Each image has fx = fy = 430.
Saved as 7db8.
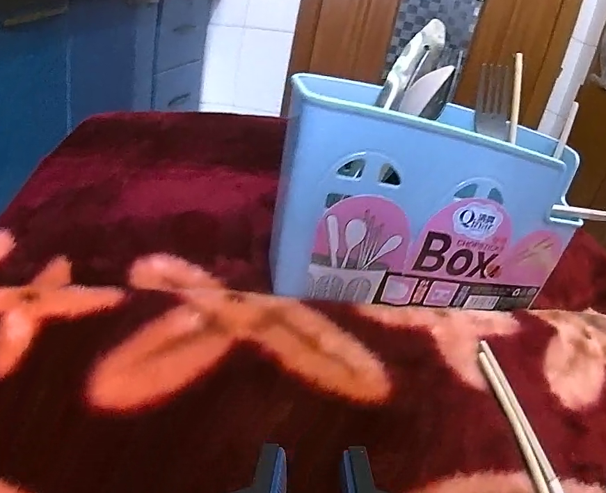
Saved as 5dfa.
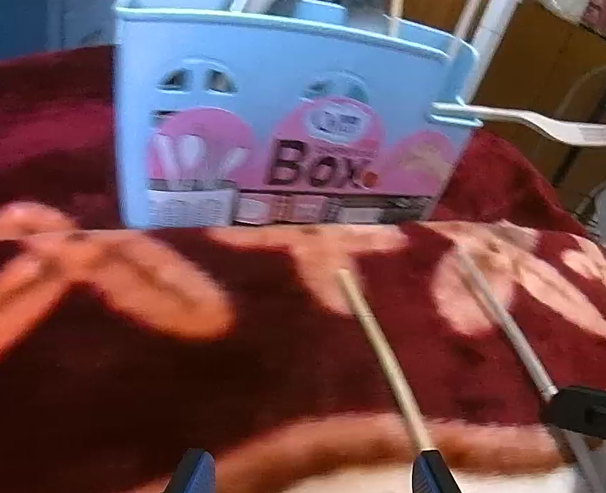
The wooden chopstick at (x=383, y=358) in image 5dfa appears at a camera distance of 17.3 cm.
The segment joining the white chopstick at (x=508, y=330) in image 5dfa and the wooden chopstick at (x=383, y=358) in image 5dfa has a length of 8.0 cm.
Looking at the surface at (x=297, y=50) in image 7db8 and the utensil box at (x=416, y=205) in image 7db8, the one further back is the surface at (x=297, y=50) in image 7db8.
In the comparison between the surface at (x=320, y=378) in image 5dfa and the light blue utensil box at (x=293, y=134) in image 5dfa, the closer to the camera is the surface at (x=320, y=378) in image 5dfa.
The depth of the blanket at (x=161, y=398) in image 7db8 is 16.3 cm.
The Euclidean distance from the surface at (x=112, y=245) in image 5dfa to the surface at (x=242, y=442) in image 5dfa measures 11.4 cm.
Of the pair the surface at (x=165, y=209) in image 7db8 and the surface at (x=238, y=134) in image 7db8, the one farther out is the surface at (x=238, y=134) in image 7db8.
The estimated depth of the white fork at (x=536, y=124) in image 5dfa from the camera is 21.5 cm.
